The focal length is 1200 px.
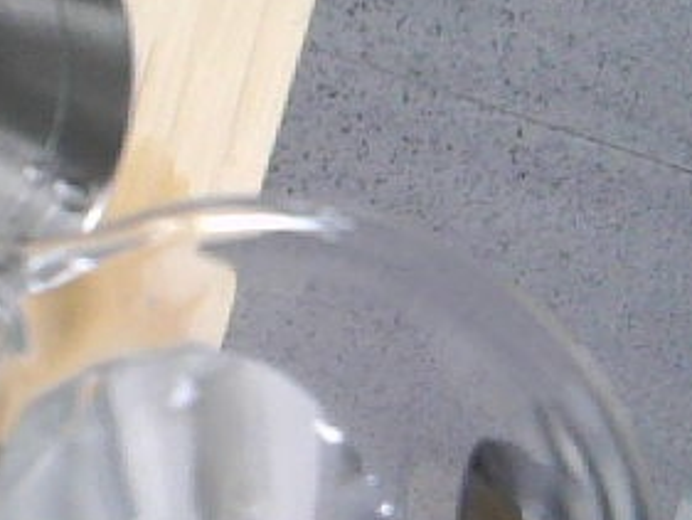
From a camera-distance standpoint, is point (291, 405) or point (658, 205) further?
point (658, 205)

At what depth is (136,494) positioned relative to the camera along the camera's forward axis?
0.355ft

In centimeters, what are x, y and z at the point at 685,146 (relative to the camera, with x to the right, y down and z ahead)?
(14.1, -4.8, 51.4)

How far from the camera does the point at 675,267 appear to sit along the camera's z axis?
539 mm

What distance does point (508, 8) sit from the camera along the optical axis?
1.343ft

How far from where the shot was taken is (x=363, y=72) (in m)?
0.370

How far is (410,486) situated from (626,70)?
37.9 cm

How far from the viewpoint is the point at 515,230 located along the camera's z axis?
449mm

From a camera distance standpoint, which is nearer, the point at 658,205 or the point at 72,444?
the point at 72,444

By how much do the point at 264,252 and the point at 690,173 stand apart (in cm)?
28.5

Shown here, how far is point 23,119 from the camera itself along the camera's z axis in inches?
4.75

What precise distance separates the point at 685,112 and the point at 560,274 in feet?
0.300

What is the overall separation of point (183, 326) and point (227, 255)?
14.2 centimetres

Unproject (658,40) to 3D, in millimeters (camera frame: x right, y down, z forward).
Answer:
(121, -85, 476)

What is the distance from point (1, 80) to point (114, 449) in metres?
0.039

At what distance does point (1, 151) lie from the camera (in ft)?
0.401

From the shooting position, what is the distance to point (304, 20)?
1.056ft

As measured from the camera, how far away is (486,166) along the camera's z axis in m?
0.426

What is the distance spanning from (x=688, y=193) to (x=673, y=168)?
19 mm

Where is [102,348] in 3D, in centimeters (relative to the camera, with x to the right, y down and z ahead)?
(-2.3, 0.9, 11.5)
